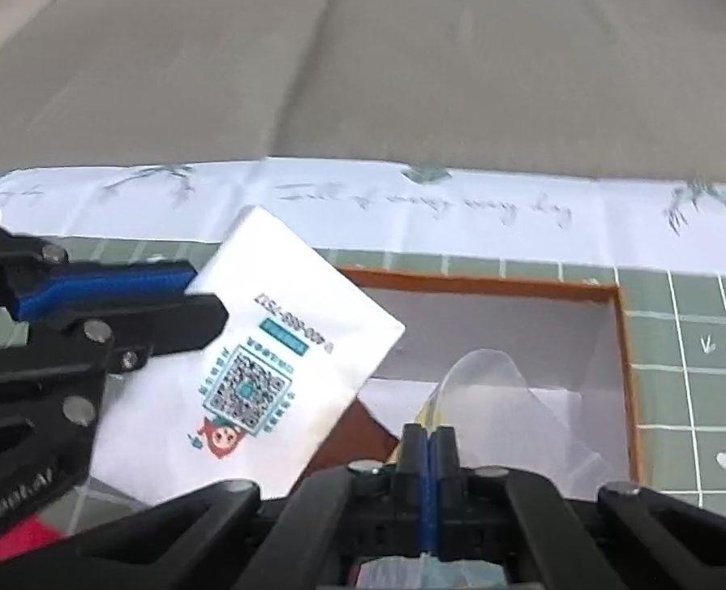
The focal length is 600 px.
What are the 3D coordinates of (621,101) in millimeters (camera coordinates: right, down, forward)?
(280, -215, 602)

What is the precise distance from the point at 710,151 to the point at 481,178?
0.26 m

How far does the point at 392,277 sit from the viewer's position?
0.33m

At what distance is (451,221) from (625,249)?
151mm

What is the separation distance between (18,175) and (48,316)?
2.119 feet

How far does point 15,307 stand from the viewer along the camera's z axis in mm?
133

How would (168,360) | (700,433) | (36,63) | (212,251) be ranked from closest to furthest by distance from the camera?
1. (168,360)
2. (700,433)
3. (212,251)
4. (36,63)

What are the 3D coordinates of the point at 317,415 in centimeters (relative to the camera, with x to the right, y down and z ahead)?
(-1.5, 3.8, 19.3)

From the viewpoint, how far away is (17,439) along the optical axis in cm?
10.2

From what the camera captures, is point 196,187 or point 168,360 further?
point 196,187

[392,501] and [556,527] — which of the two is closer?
[556,527]

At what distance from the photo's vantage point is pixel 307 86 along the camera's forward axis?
2.265 feet

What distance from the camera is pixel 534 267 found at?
0.47 meters

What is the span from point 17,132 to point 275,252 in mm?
738

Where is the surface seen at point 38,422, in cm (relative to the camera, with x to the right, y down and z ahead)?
(-6.4, 2.4, 10.4)

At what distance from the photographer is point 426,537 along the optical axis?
0.319 feet

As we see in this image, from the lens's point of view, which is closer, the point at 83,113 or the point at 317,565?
the point at 317,565

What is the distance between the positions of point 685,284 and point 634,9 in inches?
19.58

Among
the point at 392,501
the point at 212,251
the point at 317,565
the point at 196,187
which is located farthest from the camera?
the point at 196,187

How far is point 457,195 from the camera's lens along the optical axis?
53.8 cm

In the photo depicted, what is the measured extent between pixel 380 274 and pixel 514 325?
85 mm

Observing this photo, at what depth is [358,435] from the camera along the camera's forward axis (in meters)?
0.39

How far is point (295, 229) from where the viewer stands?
530 millimetres
